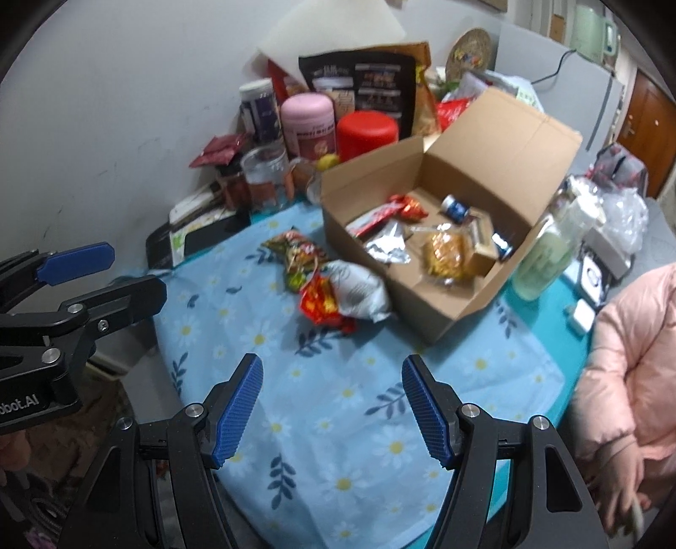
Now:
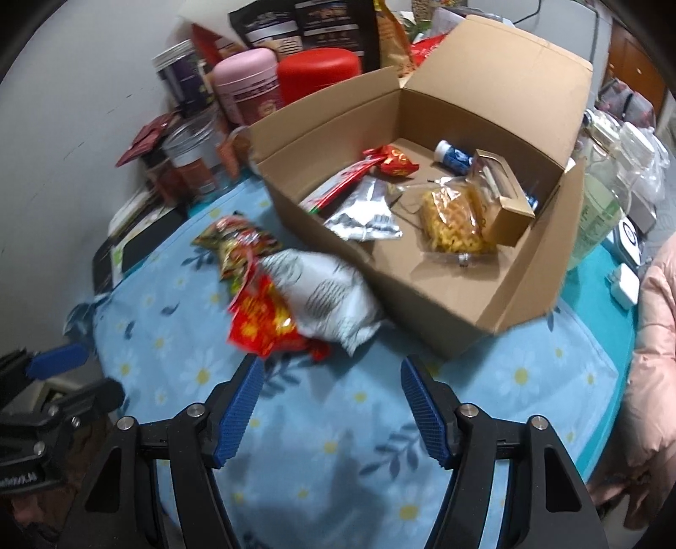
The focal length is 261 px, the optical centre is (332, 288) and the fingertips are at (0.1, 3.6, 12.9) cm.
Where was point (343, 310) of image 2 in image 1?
[370, 299]
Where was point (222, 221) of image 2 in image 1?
[289, 234]
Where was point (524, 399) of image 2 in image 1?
[482, 381]
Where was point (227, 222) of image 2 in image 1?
[293, 235]
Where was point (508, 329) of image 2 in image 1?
[472, 329]
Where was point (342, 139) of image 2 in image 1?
[377, 185]
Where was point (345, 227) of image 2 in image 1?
[374, 252]
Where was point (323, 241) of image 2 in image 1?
[361, 258]
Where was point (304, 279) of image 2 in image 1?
[350, 279]
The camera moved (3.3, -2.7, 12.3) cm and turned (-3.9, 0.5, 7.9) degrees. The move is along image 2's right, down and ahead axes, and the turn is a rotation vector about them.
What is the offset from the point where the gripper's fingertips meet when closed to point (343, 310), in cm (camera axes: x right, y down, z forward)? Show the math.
In image 1: (370, 299)
Lens distortion: small
Corrected for the turn = (370, 299) rotated by (3.9, -0.5, -7.9) degrees = (368, 276)
Shift in y = 276 − 310 = -34 px
Pixels from centre = 276 − 288 = -12 px
Depth = (focal length × move down − pixels from centre × move ahead) ÷ shift = (261 × (-2.7) − (-12) × 12.3) ÷ (-34) = (-704.7 − (-147.6)) ÷ (-34) = -557.1 ÷ (-34) = 16.4 cm
Right of the camera = (x − centre x) × depth ÷ focal length = (343 − 332) × 16.4 ÷ 261 = 0.7 cm
Down from the camera = (y − centre y) × depth ÷ focal length = (310 − 288) × 16.4 ÷ 261 = 1.4 cm
From the fingertips = (right, down, depth) − fingertips = (0.7, 1.4, 16.4) − (0.1, 3.6, 12.9) = (0.6, -2.2, 3.5) cm
Between the fingers? no
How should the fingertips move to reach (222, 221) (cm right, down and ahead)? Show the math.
In image 1: (289, 234)
Lens distortion: too large to triangulate
Depth ≈ 24.1 cm
Right of the camera ≈ -11.1 cm
Down from the camera ≈ -6.8 cm
From the fingertips = (right, down, depth) − fingertips = (-11.1, -6.8, 24.1) − (0.1, 3.6, 12.9) = (-11.2, -10.4, 11.2) cm
Between the fingers? no
